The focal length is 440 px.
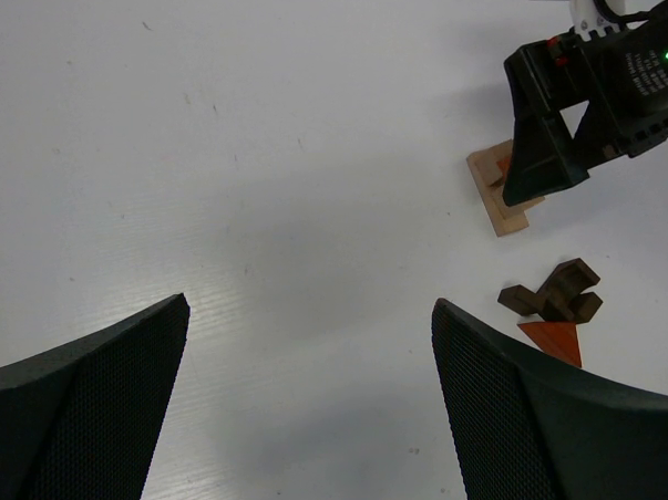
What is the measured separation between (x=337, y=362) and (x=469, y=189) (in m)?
0.221

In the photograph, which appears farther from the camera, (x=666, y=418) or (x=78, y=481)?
(x=78, y=481)

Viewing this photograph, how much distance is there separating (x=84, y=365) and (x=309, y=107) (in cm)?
38.2

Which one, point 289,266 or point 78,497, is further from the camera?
point 289,266

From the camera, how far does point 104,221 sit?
361mm

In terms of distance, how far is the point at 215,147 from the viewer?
1.307ft

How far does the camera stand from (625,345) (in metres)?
0.440

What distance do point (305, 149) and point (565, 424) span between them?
37.8 centimetres

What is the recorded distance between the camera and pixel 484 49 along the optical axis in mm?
497

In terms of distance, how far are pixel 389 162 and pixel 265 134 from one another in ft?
0.408

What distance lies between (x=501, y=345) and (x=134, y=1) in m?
0.477

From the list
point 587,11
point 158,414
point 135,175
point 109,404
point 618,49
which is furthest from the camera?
point 135,175

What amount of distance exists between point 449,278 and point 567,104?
180 millimetres

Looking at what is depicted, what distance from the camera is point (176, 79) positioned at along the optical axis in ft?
1.335

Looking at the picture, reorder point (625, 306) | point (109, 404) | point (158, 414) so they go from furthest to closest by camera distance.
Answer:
1. point (625, 306)
2. point (158, 414)
3. point (109, 404)

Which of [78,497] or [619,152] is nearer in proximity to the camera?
[78,497]

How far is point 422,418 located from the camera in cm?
37.8

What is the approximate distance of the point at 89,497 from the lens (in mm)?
88

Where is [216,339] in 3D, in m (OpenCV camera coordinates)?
(-0.098, 0.074, 0.357)

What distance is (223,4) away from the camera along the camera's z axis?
0.438m

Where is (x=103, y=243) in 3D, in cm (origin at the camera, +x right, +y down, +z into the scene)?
(-19.3, -0.5, 35.6)

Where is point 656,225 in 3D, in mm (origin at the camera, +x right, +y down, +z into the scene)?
(360, -28, 486)

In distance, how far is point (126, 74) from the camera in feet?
1.305
